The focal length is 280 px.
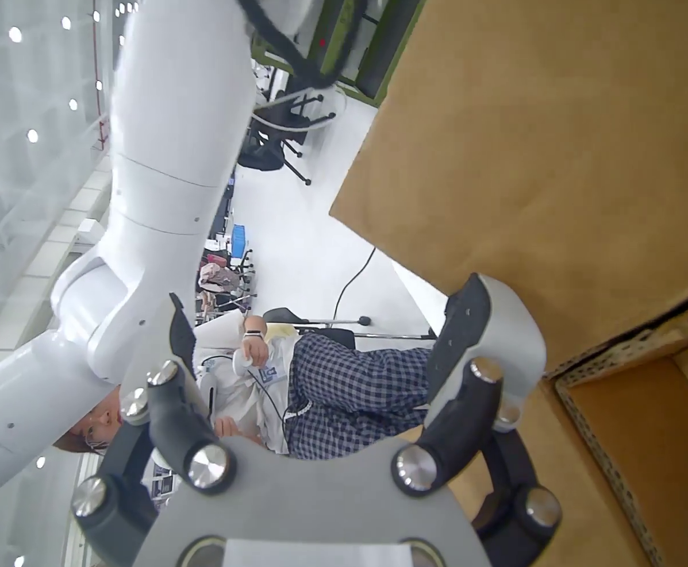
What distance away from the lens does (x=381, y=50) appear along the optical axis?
1.18 m

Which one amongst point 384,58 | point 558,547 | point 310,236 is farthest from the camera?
point 310,236

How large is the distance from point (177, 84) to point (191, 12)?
1.60 inches

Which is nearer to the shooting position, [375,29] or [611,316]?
[611,316]

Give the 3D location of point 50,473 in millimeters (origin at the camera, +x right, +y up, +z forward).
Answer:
(-3531, -2312, 2765)

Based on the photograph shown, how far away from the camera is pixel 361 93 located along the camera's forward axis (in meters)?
1.26

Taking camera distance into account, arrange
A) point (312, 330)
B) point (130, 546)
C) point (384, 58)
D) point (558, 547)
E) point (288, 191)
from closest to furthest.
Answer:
1. point (130, 546)
2. point (558, 547)
3. point (312, 330)
4. point (384, 58)
5. point (288, 191)

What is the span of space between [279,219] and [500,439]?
118.84 inches

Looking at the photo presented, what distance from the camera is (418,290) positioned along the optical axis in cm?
40.9

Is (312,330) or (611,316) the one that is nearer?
(611,316)

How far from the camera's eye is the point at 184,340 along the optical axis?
0.313 ft

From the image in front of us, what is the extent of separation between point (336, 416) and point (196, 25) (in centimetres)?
78.0

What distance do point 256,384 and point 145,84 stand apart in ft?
2.62

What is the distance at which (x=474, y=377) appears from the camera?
0.07 m

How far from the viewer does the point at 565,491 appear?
3.93 inches

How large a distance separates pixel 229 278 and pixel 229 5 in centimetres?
356.3

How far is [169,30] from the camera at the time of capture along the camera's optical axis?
142 mm

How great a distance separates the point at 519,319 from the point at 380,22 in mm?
1648

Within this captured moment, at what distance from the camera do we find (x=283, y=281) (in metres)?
2.69

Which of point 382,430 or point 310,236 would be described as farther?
point 310,236

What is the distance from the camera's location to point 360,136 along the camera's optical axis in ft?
5.48

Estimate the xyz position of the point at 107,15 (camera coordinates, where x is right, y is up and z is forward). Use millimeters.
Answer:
(-4001, 4571, 3786)

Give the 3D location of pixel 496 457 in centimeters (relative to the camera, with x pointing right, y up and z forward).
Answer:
(4.2, -4.8, 7.5)
